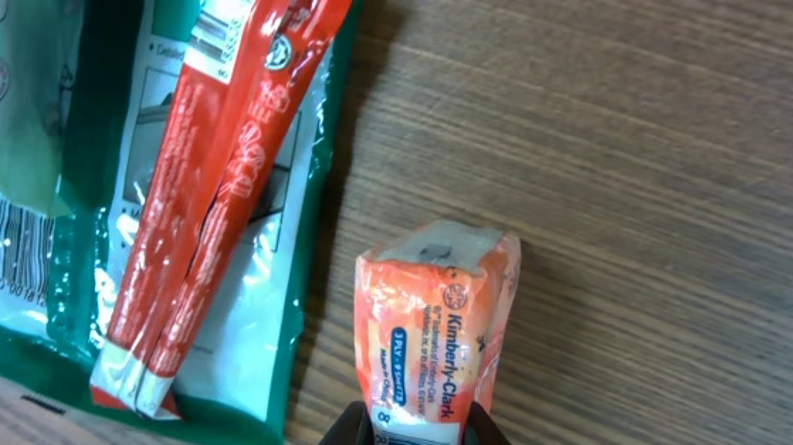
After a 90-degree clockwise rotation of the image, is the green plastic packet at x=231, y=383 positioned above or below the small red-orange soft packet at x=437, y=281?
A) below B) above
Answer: B) above
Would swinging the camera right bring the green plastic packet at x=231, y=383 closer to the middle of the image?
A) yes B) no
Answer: B) no
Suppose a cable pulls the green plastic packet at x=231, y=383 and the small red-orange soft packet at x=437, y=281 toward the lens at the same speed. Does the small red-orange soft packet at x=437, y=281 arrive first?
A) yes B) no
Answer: A) yes
